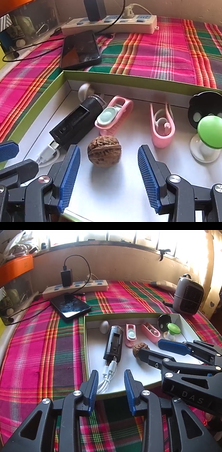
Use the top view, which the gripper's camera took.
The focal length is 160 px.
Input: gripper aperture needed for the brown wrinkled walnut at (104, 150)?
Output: 2.9 cm
